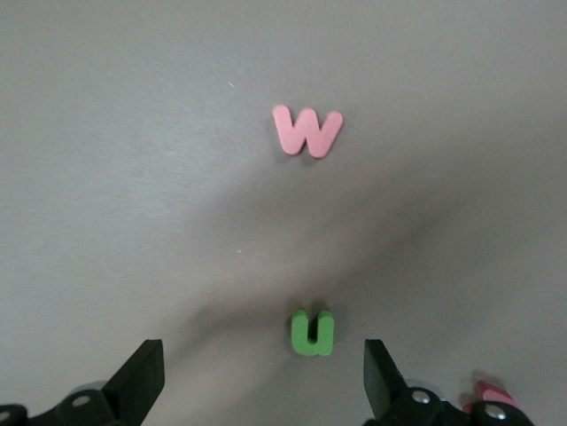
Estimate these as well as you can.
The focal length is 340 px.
[INFO] the point at (176, 305) camera range: 7.6 inches.
[INFO] distance from camera to the point at (293, 76): 7.1 inches.
[INFO] the point at (53, 387) depth value: 7.8 inches.
[INFO] camera range to the point at (301, 184): 7.4 inches.
[INFO] the point at (408, 232) distance to camera: 7.6 inches.
[INFO] measured depth of the point at (44, 108): 7.0 inches.
[INFO] the point at (258, 112) distance to camera: 7.1 inches.
[INFO] measured distance the point at (301, 184) to the point at (408, 232): 2.6 inches.
